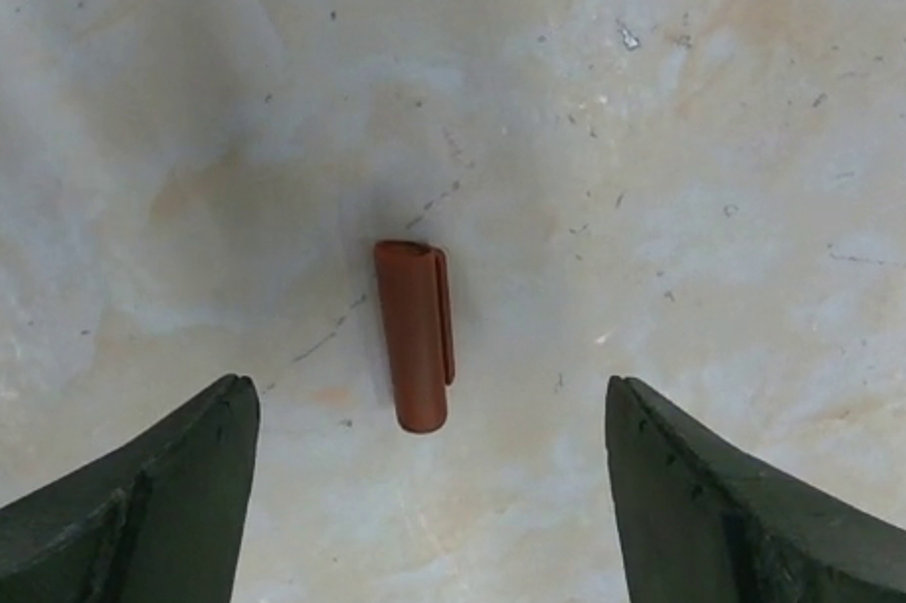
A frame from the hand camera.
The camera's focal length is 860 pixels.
the red-brown marker cap, width
Answer in mm. Digits only. Answer: 13
Give the depth of the red-brown marker cap relative to the camera. Answer in mm. Digits only. Answer: 170
